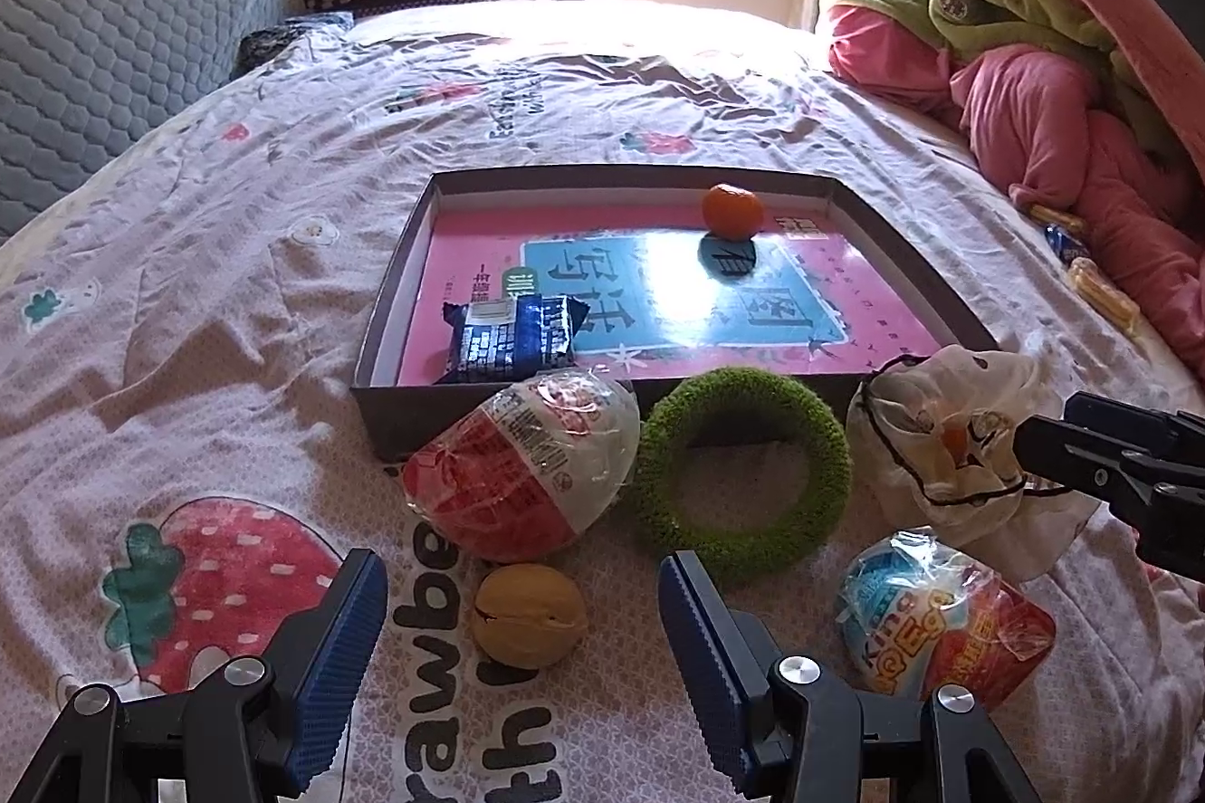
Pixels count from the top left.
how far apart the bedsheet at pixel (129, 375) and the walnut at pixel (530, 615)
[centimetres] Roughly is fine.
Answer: 27 centimetres
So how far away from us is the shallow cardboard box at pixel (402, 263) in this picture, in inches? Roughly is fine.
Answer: 11 inches
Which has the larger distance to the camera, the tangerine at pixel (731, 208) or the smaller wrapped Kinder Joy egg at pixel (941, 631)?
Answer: The tangerine
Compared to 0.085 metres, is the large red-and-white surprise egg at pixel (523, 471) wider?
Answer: No
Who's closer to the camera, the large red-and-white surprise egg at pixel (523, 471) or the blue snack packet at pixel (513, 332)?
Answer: The large red-and-white surprise egg
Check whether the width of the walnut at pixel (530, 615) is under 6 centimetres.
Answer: Yes
